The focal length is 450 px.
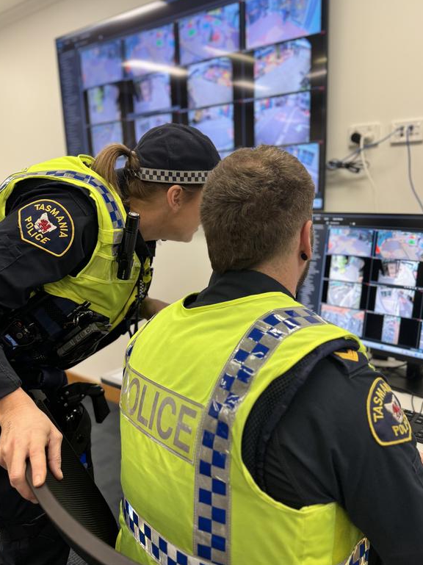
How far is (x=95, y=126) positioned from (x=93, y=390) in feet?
6.06

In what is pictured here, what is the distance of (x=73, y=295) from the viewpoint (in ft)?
3.74

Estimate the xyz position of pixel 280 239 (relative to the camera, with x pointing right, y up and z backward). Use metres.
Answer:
(0.12, 0.07, -0.76)

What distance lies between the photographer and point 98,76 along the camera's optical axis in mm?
2607

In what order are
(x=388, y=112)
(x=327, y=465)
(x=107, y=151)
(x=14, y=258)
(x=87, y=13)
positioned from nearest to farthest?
(x=327, y=465)
(x=14, y=258)
(x=107, y=151)
(x=388, y=112)
(x=87, y=13)

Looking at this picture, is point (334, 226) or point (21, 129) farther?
point (21, 129)

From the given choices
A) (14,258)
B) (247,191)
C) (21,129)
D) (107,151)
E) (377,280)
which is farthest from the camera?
(21,129)

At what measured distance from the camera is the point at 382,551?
2.12 feet

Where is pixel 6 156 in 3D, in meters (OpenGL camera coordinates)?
(-1.53, 0.94, -3.37)

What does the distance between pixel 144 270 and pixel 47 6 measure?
2.43 m

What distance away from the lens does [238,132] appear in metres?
2.11

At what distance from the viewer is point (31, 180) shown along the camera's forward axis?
115cm

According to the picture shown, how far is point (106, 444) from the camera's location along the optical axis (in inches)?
101

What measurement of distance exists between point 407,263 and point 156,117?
160cm

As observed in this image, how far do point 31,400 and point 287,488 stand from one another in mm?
556

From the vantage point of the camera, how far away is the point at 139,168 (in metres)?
1.23

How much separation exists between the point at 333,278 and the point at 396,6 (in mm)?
1039

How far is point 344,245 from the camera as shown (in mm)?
1527

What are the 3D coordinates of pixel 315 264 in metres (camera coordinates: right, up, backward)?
(0.37, 0.06, -1.60)

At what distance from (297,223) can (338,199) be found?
1.25 metres

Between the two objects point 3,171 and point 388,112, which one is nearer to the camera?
point 388,112

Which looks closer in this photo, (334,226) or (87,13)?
(334,226)

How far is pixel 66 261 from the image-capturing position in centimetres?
106
